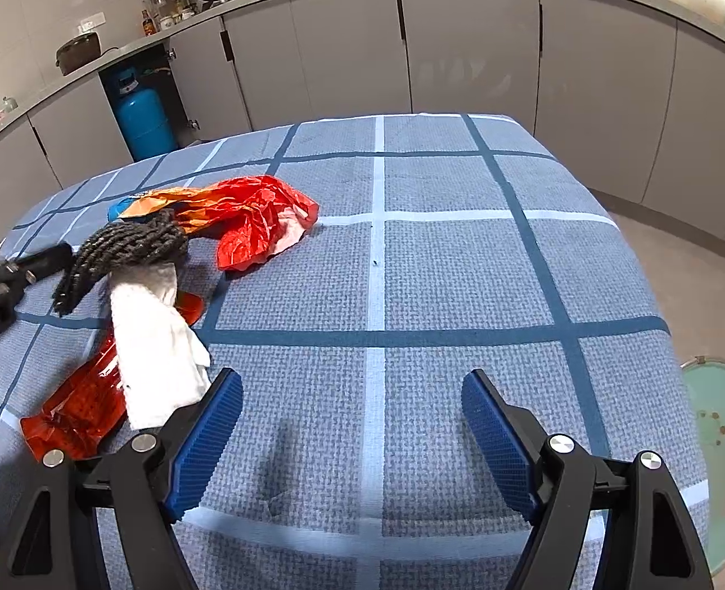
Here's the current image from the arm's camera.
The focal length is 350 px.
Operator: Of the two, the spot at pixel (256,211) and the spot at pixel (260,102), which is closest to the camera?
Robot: the spot at pixel (256,211)
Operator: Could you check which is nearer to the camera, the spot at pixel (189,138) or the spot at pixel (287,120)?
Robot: the spot at pixel (287,120)
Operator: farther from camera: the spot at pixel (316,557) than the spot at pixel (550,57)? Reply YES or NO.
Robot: NO
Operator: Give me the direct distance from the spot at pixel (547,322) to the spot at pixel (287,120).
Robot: 146.6 cm
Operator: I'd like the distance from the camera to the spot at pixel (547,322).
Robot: 17.2 cm
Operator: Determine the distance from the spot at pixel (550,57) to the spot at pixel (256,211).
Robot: 99.3 cm
